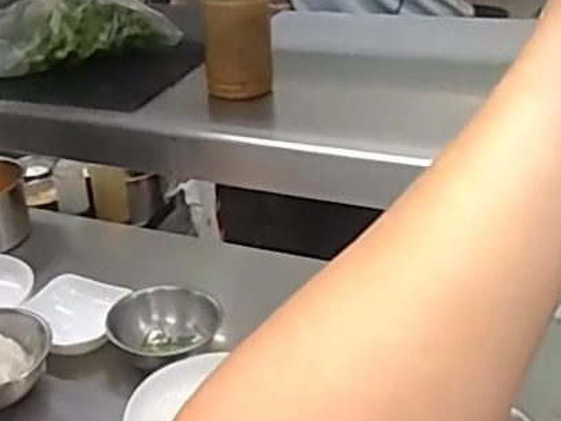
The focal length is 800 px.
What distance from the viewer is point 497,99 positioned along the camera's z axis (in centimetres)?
32.2

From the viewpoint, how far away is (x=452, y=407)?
276 mm

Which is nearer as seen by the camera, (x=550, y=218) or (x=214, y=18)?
(x=550, y=218)

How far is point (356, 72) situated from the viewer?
568 mm

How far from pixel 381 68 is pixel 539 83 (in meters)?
0.264

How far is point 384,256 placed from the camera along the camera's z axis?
29.1 centimetres

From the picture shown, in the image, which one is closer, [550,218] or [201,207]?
[550,218]

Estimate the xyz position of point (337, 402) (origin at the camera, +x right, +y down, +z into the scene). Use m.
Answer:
(0.017, 0.060, 0.260)

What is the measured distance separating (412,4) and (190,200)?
0.586m

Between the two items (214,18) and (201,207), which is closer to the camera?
(214,18)

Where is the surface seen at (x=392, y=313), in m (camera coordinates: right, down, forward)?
(0.037, 0.034, 0.277)

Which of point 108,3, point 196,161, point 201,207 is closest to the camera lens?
point 196,161

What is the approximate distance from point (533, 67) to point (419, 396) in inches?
5.41

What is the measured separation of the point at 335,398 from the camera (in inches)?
10.24

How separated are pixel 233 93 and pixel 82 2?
0.162m

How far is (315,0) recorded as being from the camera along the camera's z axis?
1.574m

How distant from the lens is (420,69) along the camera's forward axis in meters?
0.582

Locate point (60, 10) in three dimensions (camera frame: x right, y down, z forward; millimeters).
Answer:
(-167, -152, 584)

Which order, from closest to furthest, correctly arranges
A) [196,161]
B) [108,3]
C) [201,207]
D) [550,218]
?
[550,218]
[196,161]
[108,3]
[201,207]

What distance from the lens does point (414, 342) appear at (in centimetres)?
27.3

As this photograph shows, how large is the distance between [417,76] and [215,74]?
0.149 meters

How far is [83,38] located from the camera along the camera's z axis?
0.587 m
